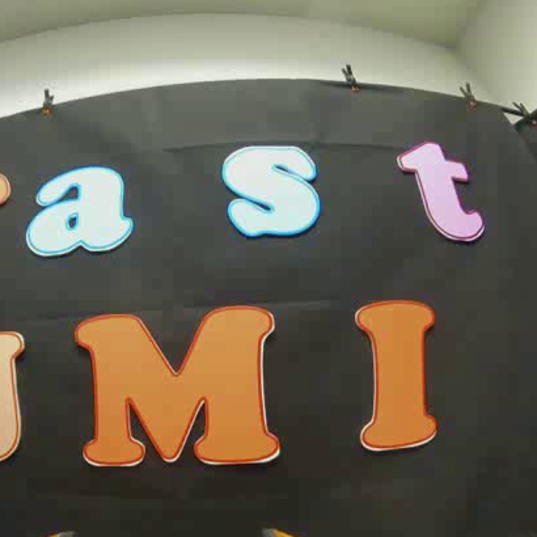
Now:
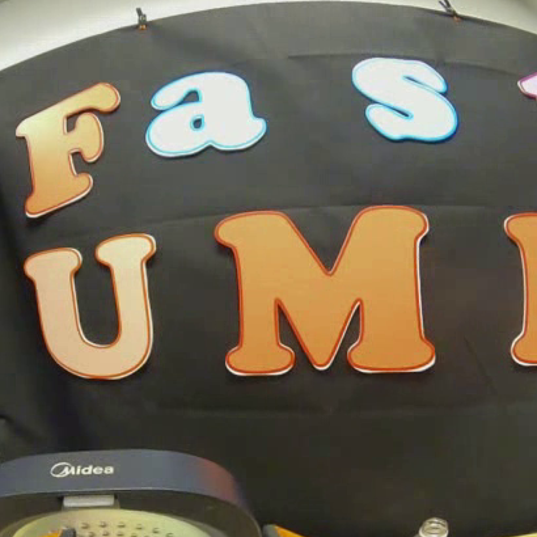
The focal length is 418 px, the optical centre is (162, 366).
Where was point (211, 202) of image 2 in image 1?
[75, 302]
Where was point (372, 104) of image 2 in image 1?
[236, 199]
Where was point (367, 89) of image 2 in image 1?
[234, 183]
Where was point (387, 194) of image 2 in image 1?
[237, 293]
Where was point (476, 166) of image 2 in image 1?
[332, 258]
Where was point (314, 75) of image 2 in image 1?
[187, 169]
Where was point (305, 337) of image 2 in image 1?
[154, 432]
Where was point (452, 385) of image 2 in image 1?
[300, 472]
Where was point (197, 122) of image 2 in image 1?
[72, 221]
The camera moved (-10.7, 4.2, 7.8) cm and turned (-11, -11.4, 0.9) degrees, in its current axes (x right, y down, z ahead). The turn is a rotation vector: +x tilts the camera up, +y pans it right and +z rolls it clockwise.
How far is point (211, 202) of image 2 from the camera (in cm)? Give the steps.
Match in image 1: (75, 302)
Lens distortion: too large to triangulate
Estimated depth ≈ 70.4 cm
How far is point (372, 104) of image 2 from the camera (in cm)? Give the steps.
Match in image 1: (236, 199)
Lens distortion: too large to triangulate
Estimated depth ≈ 54.3 cm
